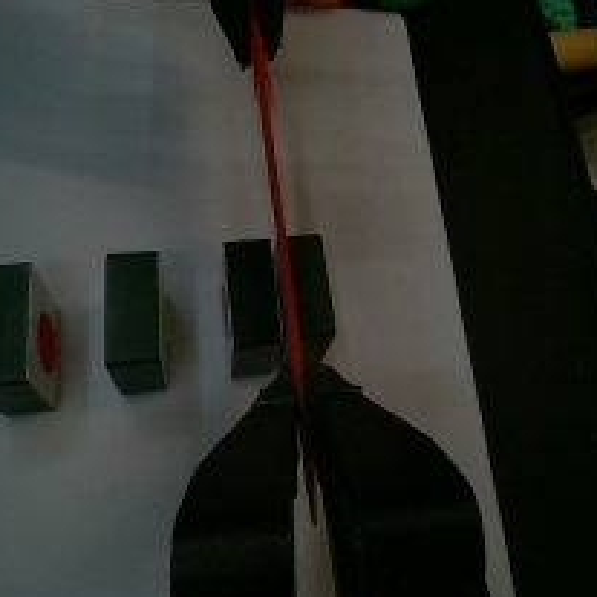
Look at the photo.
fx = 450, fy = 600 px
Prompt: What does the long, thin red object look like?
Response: A blade seen edge-on, like a knife

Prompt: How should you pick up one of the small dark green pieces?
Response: Grip it gently by two opposite sides

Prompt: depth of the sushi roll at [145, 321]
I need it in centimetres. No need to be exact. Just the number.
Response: 16

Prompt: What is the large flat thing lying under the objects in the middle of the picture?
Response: It is a plain, pale board or sheet.

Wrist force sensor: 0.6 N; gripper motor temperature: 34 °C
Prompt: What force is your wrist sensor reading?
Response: 0.6 N

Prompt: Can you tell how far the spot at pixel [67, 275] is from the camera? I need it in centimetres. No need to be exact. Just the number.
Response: 20

